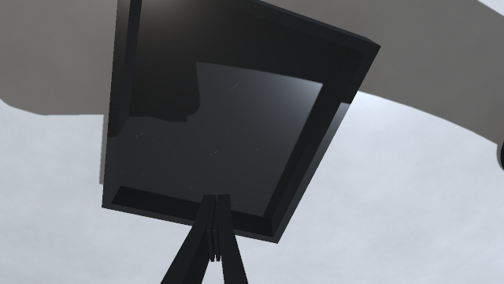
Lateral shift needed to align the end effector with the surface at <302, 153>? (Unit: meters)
Right: 0.058 m.
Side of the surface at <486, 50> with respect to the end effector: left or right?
Right.
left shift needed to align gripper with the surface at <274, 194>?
No.
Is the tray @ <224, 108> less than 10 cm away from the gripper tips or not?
Yes.
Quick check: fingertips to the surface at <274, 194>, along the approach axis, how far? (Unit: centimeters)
8.3 cm.
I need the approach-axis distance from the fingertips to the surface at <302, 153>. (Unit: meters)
0.084 m.
